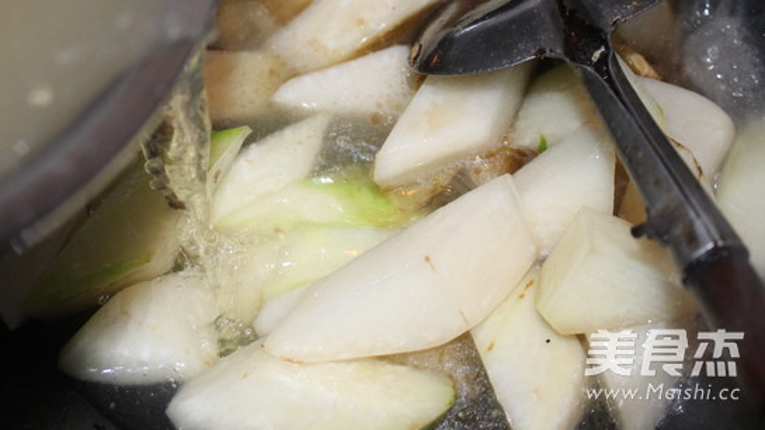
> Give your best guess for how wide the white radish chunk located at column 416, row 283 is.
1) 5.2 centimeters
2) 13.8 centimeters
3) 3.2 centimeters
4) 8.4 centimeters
3) 3.2 centimeters
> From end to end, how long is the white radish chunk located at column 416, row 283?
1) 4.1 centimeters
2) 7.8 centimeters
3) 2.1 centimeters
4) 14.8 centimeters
2) 7.8 centimeters
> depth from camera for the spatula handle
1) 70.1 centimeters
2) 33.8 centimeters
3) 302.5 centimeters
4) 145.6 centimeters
2) 33.8 centimeters
